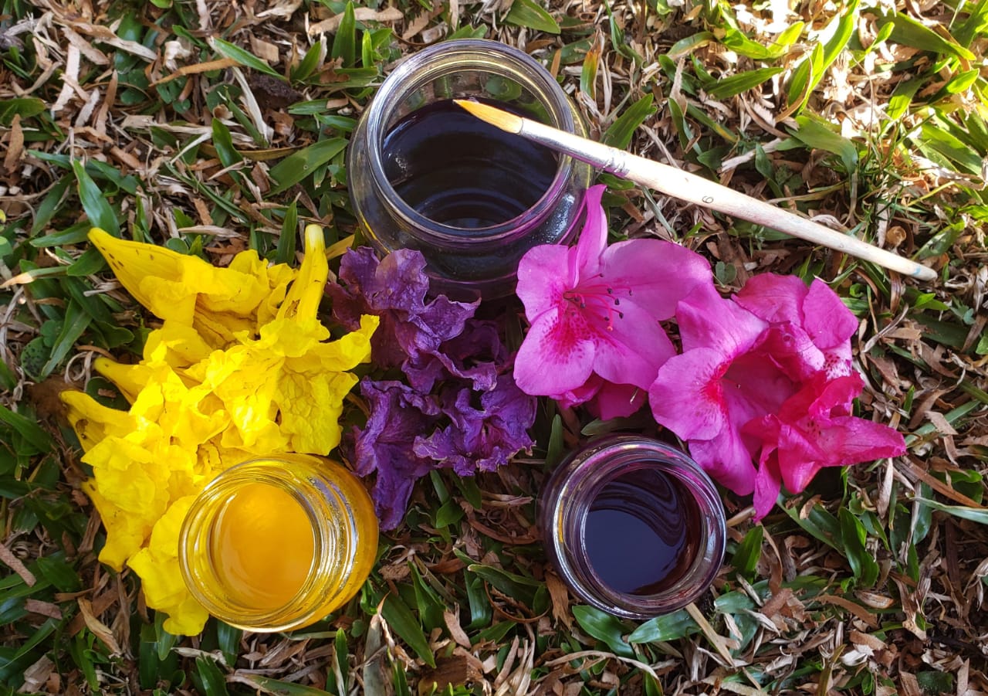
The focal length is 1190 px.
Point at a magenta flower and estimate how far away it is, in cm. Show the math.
Position in the image: (600, 314)
Edges: (554, 398), (643, 239)
Apparent size = √((643 − 554)² + (398 − 239)²) = 182 px
Actual size ≈ 6.2 cm
Distance = focal length × actual size ÷ apparent size = 1190 × 6.2 ÷ 182 = 40.5 cm
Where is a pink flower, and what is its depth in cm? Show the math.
Position in the image: (766, 387)
Edges: (695, 290), (826, 466)
Apparent size = √((826 − 695)² + (466 − 290)²) = 219 px
Actual size ≈ 7.4 cm
Distance = focal length × actual size ÷ apparent size = 1190 × 7.4 ÷ 219 = 40.2 cm
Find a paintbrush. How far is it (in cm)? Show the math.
Position in the image: (691, 190)
Edges: (458, 103), (935, 276)
Apparent size = √((935 − 458)² + (276 − 103)²) = 507 px
Actual size ≈ 17.0 cm
Distance = focal length × actual size ÷ apparent size = 1190 × 17.0 ÷ 507 = 39.9 cm
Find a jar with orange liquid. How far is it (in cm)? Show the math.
Position in the image: (278, 543)
Edges: (183, 576), (373, 507)
Apparent size = √((373 − 183)² + (576 − 507)²) = 202 px
Actual size ≈ 6.7 cm
Distance = focal length × actual size ÷ apparent size = 1190 × 6.7 ÷ 202 = 39.5 cm
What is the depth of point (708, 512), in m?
0.40
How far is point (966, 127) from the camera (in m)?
0.47
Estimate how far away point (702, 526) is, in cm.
39.9
